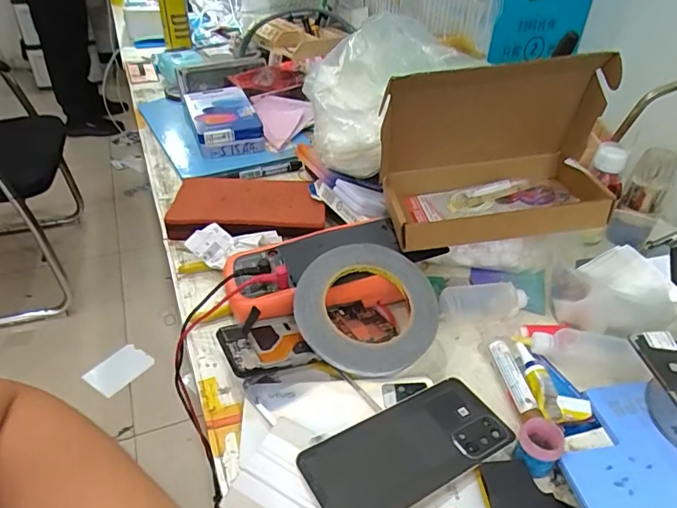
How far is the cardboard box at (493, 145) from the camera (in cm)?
47.5
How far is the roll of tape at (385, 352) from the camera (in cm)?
43.7
